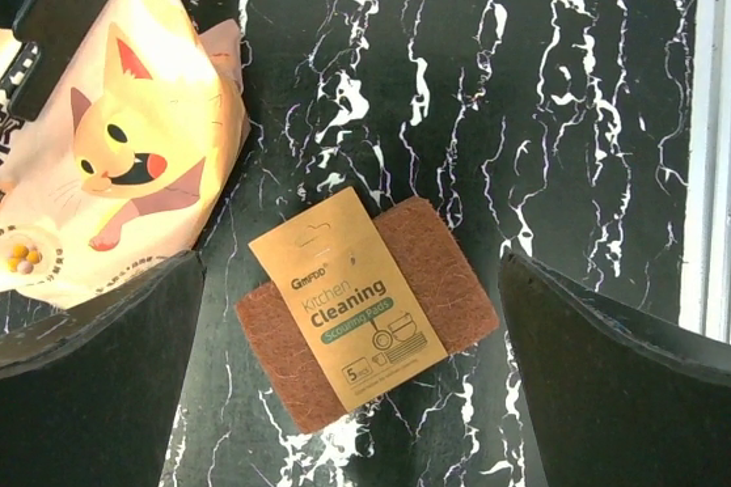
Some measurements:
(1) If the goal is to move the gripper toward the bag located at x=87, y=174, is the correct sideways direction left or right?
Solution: left
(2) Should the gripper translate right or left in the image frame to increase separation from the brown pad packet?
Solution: left
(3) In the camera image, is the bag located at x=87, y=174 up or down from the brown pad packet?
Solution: up
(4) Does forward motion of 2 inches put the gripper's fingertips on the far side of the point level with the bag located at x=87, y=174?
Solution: nope
